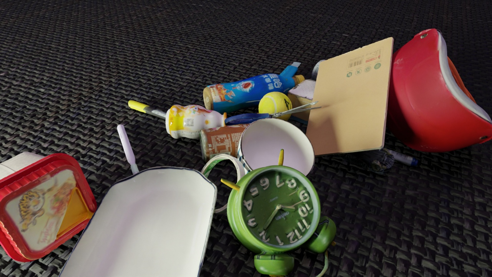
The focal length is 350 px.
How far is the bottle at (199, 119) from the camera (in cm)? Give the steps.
Edge pixels: (165, 121), (224, 122)
Physical size across the view ≈ 10.9 cm
Size in the image = √((224 - 165)² + (122 - 121)²) = 59 px
Depth = focal length × physical size / size in the image = 350 × 10.9 / 59 = 64.7 cm
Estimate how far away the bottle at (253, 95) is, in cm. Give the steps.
Edge pixels: (204, 100), (304, 79)
Physical size across the view ≈ 21.4 cm
Size in the image = √((304 - 204)² + (100 - 79)²) = 102 px
Depth = focal length × physical size / size in the image = 350 × 21.4 / 102 = 73.4 cm
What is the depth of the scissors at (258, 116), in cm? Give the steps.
Edge pixels: (225, 122), (319, 107)
Physical size across the view ≈ 16.9 cm
Size in the image = √((319 - 225)² + (122 - 107)²) = 95 px
Depth = focal length × physical size / size in the image = 350 × 16.9 / 95 = 62.3 cm
